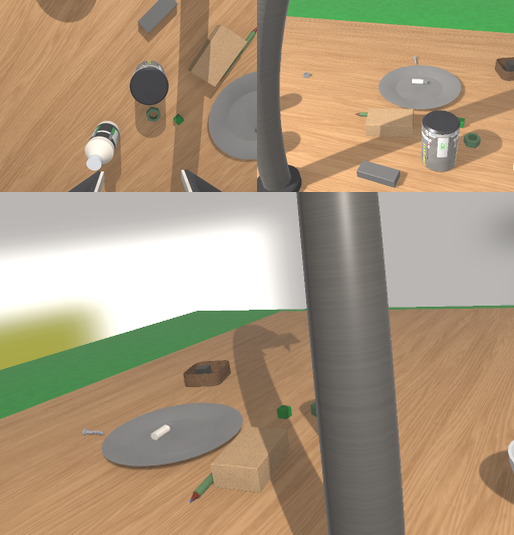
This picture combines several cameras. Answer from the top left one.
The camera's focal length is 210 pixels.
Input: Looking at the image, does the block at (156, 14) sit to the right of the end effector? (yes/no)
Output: Yes
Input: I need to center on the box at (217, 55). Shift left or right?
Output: Right
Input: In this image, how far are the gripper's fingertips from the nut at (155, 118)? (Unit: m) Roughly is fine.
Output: About 0.39 metres
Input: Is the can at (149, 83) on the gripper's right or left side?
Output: Right
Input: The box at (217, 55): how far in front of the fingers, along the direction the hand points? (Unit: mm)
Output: About 333 millimetres
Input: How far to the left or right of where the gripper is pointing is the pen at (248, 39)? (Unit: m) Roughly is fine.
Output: Right 0.23 metres
